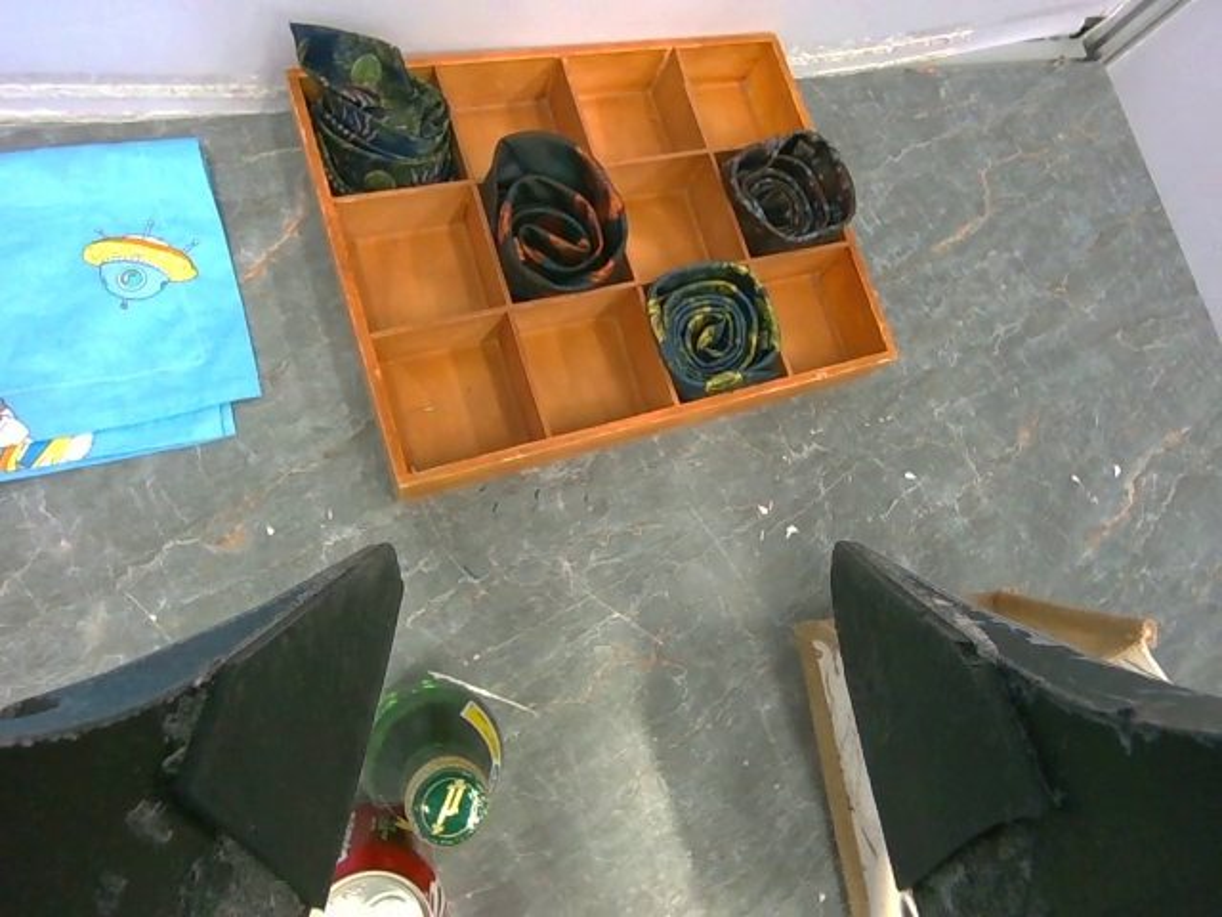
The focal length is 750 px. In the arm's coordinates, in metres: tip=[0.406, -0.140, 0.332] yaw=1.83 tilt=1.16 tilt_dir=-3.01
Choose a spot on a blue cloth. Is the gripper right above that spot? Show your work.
Blue cloth: at (125, 335)
Spot straight below the gripper: (470, 623)
Offset right in the picture ≈ -0.201 m
Offset up in the picture ≈ 0.157 m
Picture right, in the arm's axes = (cos(yaw), sin(yaw)) = (cos(1.83), sin(1.83)) = (-0.256, 0.967)
Picture up, in the arm's axes = (-sin(yaw), cos(yaw)) = (-0.967, -0.256)
Move = offset right × picture right + offset up × picture up = -0.201 × (-0.256, 0.967) + 0.157 × (-0.967, -0.256) = (-0.100, -0.235) m
Goal = tip + move = (0.406, -0.140) + (-0.100, -0.235) = (0.306, -0.375) m
Distance to move = √((-0.100)² + (-0.235)²) = 0.255 m
Lined up (within 0.02 m)? 0.255 ≥ 0.02, so no
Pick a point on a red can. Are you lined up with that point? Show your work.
Red can: at (384, 874)
Spot straight below the gripper: (470, 623)
Offset right in the picture ≈ -0.040 m
Offset up in the picture ≈ -0.105 m
Picture right, in the arm's axes = (cos(yaw), sin(yaw)) = (cos(1.83), sin(1.83)) = (-0.256, 0.967)
Picture up, in the arm's axes = (-sin(yaw), cos(yaw)) = (-0.967, -0.256)
Move = offset right × picture right + offset up × picture up = -0.040 × (-0.256, 0.967) + (-0.105) × (-0.967, -0.256) = (0.112, -0.012) m
Goal = tip + move = (0.406, -0.140) + (0.112, -0.012) = (0.518, -0.152) m
Distance to move = √(0.112² + (-0.012)²) = 0.113 m
Lined up (within 0.02 m)? 0.113 ≥ 0.02, so no
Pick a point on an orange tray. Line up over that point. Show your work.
Orange tray: at (489, 386)
Spot straight below the gripper: (470, 623)
Offset right in the picture ≈ 0.005 m
Offset up in the picture ≈ 0.147 m
Picture right, in the arm's axes = (cos(yaw), sin(yaw)) = (cos(1.83), sin(1.83)) = (-0.256, 0.967)
Picture up, in the arm's axes = (-sin(yaw), cos(yaw)) = (-0.967, -0.256)
Move = offset right × picture right + offset up × picture up = 0.005 × (-0.256, 0.967) + 0.147 × (-0.967, -0.256) = (-0.143, -0.033) m
Goal = tip + move = (0.406, -0.140) + (-0.143, -0.033) = (0.263, -0.173) m
Distance to move = √((-0.143)² + (-0.033)²) = 0.147 m
Lined up before moving (within 0.02 m)? 0.147 ≥ 0.02, so no
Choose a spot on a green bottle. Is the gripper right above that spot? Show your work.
Green bottle: at (434, 740)
Spot straight below the gripper: (470, 623)
Offset right in the picture ≈ -0.024 m
Offset up in the picture ≈ -0.052 m
Picture right, in the arm's axes = (cos(yaw), sin(yaw)) = (cos(1.83), sin(1.83)) = (-0.256, 0.967)
Picture up, in the arm's axes = (-sin(yaw), cos(yaw)) = (-0.967, -0.256)
Move = offset right × picture right + offset up × picture up = -0.024 × (-0.256, 0.967) + (-0.052) × (-0.967, -0.256) = (0.056, -0.010) m
Goal = tip + move = (0.406, -0.140) + (0.056, -0.010) = (0.462, -0.150) m
Distance to move = √(0.056² + (-0.010)²) = 0.057 m
Lined up (within 0.02 m)? 0.057 ≥ 0.02, so no
